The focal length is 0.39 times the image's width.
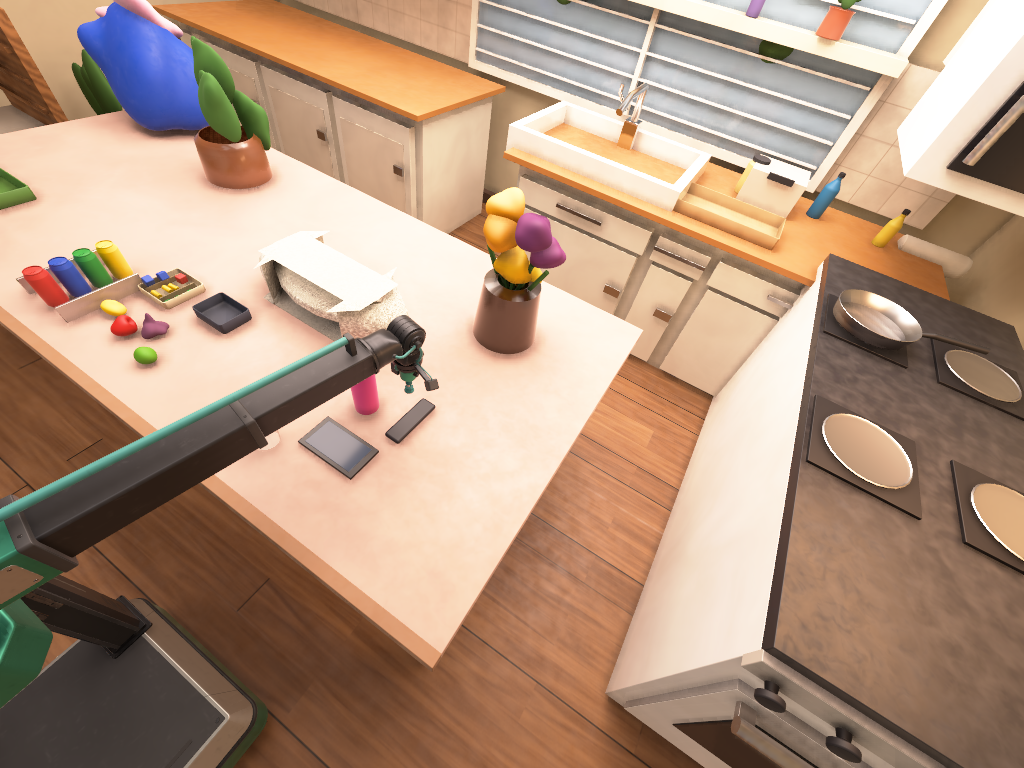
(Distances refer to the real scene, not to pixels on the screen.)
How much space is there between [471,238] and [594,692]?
283.2 centimetres

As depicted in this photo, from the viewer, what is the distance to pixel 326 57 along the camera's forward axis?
2657 mm

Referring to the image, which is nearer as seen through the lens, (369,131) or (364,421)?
(364,421)

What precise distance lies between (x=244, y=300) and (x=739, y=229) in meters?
2.001

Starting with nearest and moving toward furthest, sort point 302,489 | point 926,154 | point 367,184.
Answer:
point 302,489
point 926,154
point 367,184

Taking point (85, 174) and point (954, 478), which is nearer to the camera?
point (954, 478)

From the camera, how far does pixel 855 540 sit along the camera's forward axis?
920 millimetres

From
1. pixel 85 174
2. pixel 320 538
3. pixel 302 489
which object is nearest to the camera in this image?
pixel 320 538

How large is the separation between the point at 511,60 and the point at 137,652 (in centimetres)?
340.6

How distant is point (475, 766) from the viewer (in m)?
1.311

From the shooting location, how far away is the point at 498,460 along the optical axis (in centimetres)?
114.4

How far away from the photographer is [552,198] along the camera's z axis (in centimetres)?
220.9

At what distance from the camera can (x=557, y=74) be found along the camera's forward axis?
2.684 meters

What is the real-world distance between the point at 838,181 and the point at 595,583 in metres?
2.203

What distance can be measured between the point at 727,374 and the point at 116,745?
8.734 feet

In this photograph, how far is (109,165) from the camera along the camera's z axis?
176.3 cm

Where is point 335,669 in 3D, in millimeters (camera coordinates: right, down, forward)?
(-588, 952, 1413)

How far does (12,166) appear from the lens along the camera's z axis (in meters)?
1.660

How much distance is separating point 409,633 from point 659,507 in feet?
4.717

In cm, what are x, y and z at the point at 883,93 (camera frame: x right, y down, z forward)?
(178.3, -139.4, 203.4)

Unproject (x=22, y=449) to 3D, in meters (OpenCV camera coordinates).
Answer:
(-1.984, 0.265, 1.718)

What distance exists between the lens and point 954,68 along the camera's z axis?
1.548m

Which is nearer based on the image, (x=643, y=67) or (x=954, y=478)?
(x=954, y=478)
